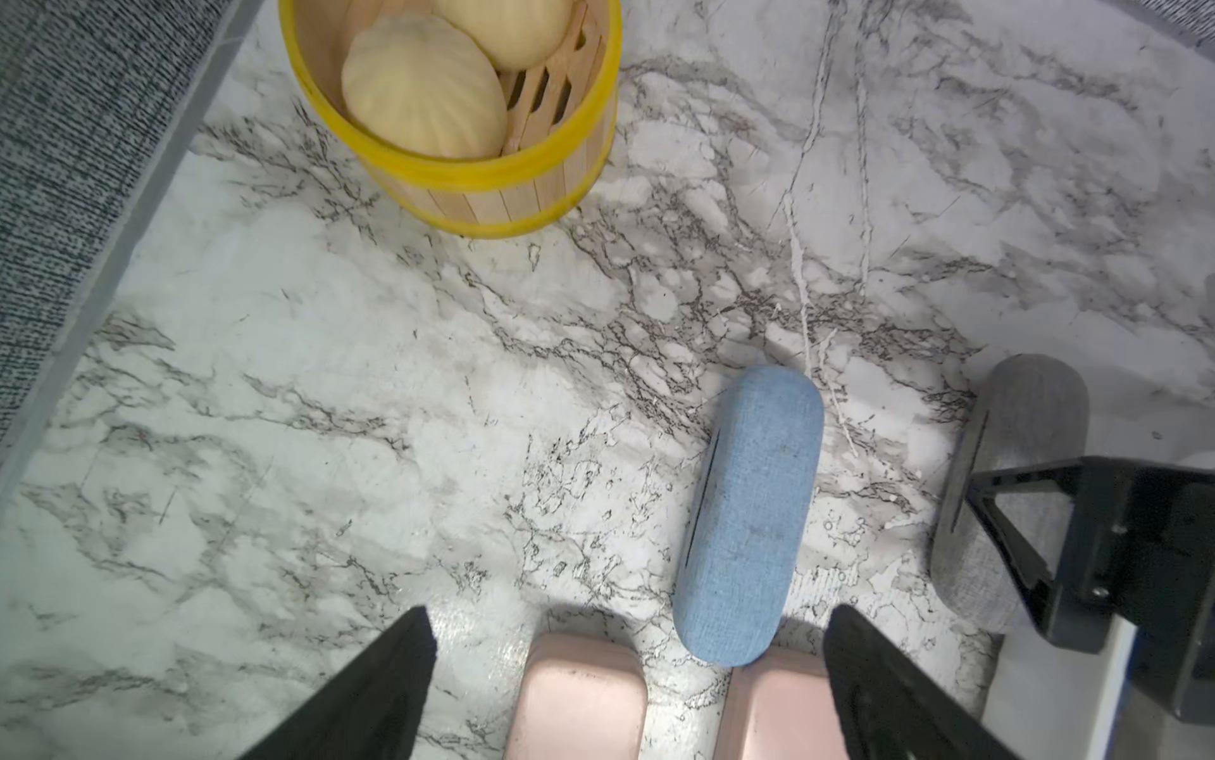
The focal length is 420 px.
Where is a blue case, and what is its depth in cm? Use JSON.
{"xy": [757, 481], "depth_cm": 22.6}
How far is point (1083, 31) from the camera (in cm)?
30.7
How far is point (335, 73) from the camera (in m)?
0.213
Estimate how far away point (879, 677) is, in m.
0.074
